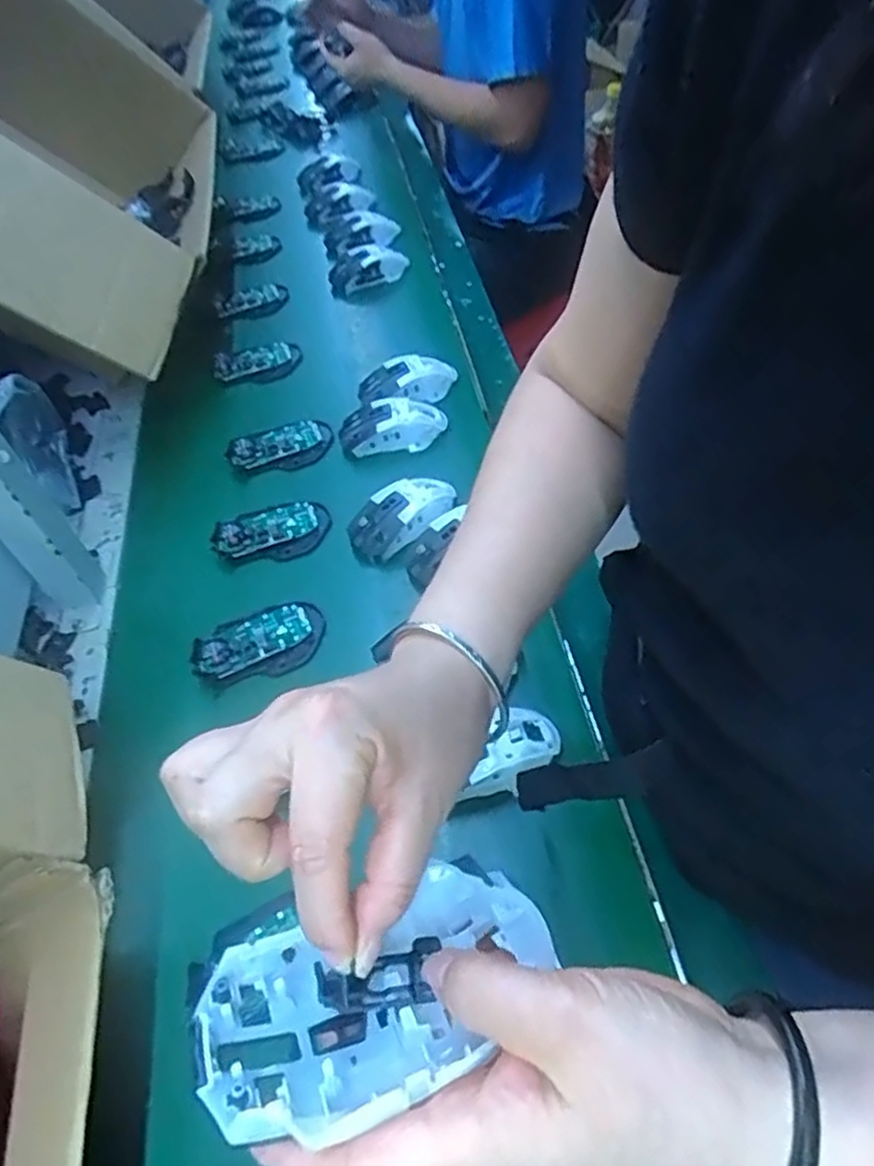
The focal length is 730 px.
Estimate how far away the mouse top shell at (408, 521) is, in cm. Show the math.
Endpoints: (356, 558), (444, 481)
True span ≈ 11.4 cm
Apparent span = √((444 - 356)² + (558 - 481)²) = 117 px
Depth = focal length × true span / apparent span = 730 × 11.4 / 117 = 71.1 cm
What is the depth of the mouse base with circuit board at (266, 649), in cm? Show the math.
Endpoints: (192, 671), (326, 623)
True span ≈ 12.6 cm
Apparent span = √((326 - 192)² + (671 - 623)²) = 142 px
Depth = focal length × true span / apparent span = 730 × 12.6 / 142 = 64.8 cm
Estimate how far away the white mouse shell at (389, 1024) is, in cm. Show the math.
Endpoints: (196, 1064), (554, 943)
True span ≈ 12.6 cm
Apparent span = √((554 - 196)² + (1064 - 943)²) = 378 px
Depth = focal length × true span / apparent span = 730 × 12.6 / 378 = 24.3 cm
